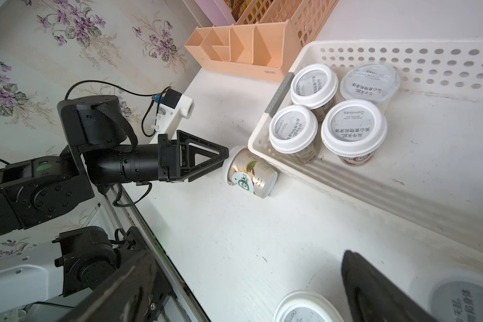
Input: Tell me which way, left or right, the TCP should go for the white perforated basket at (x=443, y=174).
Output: right
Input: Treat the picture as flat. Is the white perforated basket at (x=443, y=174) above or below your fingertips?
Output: above
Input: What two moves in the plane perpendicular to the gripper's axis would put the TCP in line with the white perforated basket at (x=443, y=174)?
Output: 24.2 cm to the right, 4.6 cm down
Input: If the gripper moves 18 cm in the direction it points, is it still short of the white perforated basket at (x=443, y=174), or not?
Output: no
